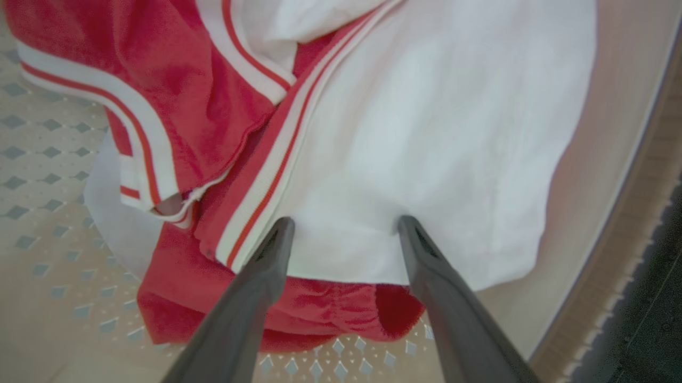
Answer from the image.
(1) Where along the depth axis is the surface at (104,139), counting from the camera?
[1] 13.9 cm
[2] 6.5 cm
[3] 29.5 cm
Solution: 1
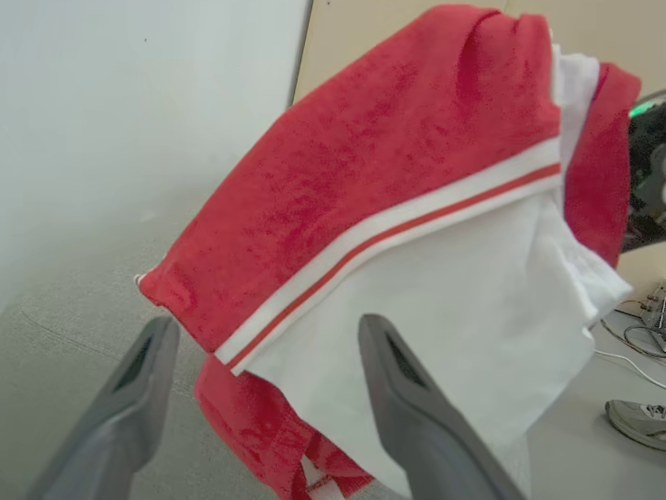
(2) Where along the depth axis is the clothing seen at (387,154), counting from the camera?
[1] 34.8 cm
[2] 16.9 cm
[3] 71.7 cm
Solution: 2
